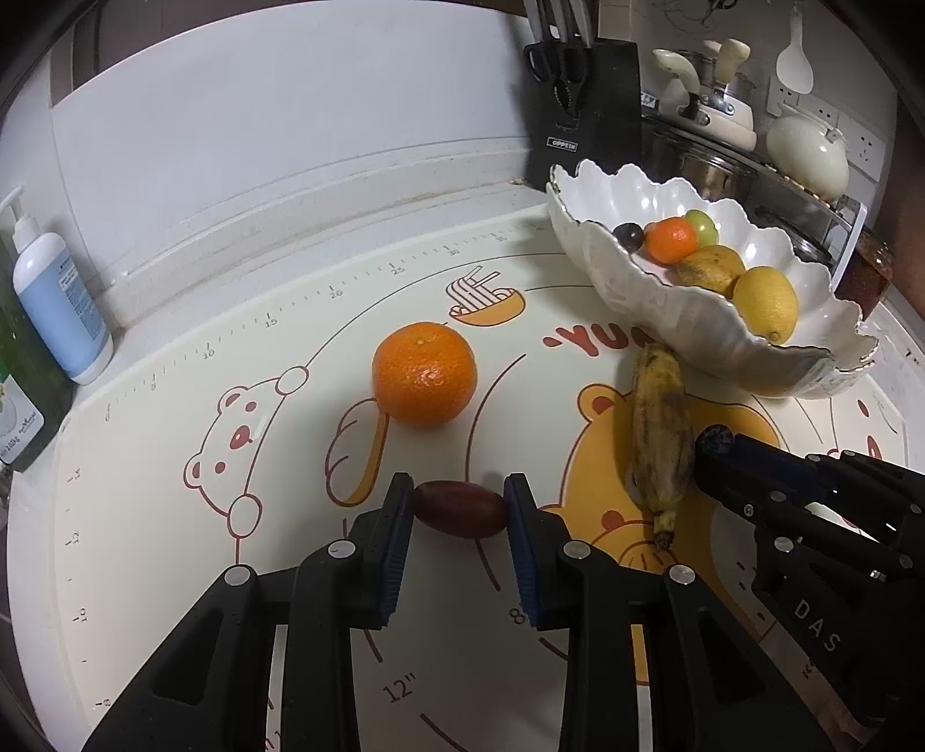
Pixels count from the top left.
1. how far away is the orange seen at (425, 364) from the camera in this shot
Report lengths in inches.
5.5
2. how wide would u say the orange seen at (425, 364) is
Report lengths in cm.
4.3
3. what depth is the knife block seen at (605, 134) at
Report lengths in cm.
30.0
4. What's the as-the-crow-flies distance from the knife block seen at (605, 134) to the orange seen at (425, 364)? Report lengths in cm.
37.1
